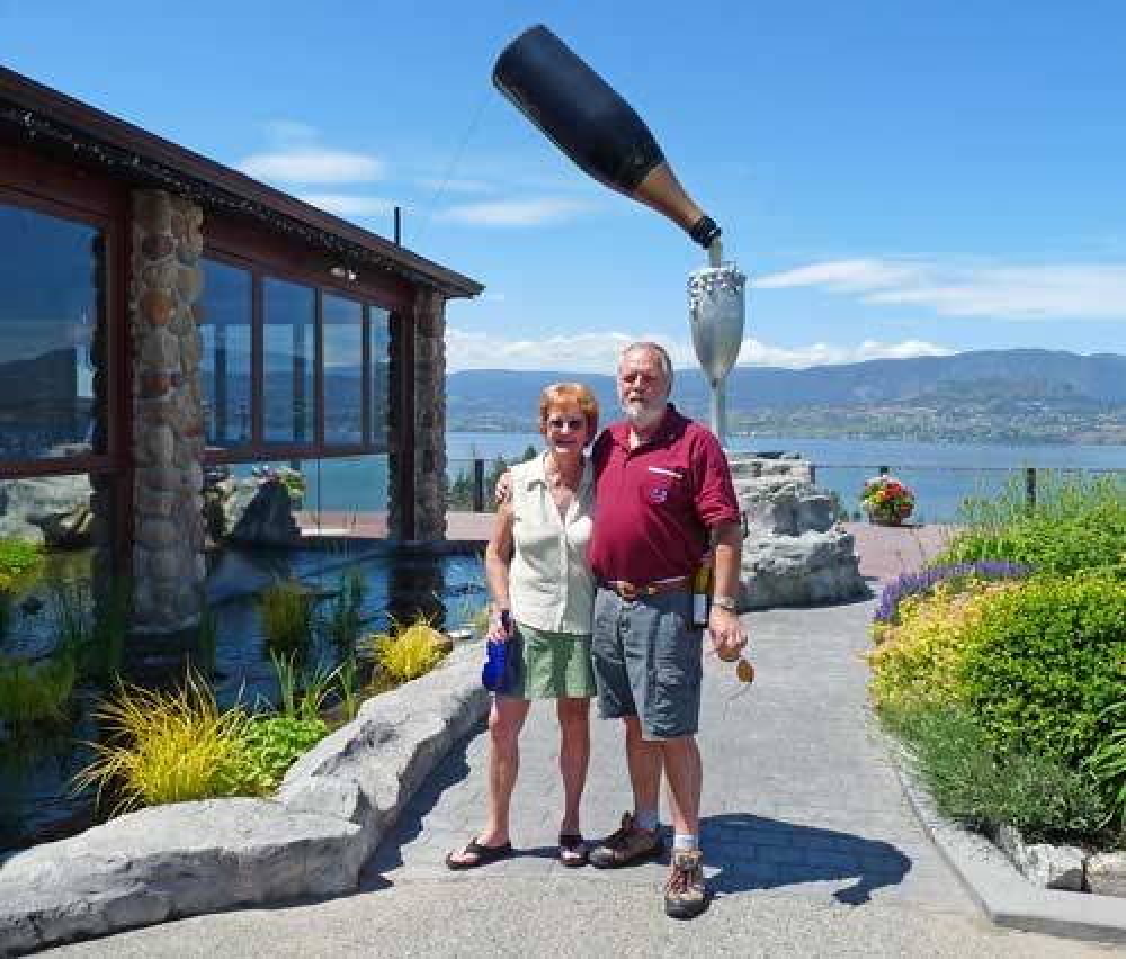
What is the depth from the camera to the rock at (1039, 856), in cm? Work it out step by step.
Edges: (993, 840), (1085, 870)
Real span across the line of sight ~ 29.1 cm
Span in the image = sqrt((1085 - 993)**2 + (870 - 840)**2) = 97 px
Focal length ~ 1110 px
Distance from the camera = focal length * real span / span in the image = 1110 * 29.1 / 97 = 333.0 cm
